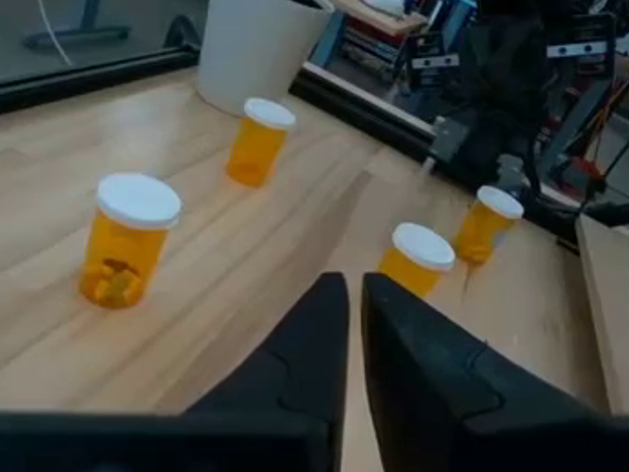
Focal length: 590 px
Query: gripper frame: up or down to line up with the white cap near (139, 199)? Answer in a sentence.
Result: In the gripper's frame, pointing straight at the white cap near (139, 199) requires the gripper to move down.
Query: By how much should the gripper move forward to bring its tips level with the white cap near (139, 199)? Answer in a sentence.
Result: In the pointing direction, the distance still to close between the jaws and the white cap near (139, 199) is 20.5 cm.
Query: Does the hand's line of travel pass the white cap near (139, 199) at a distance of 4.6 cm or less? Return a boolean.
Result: false
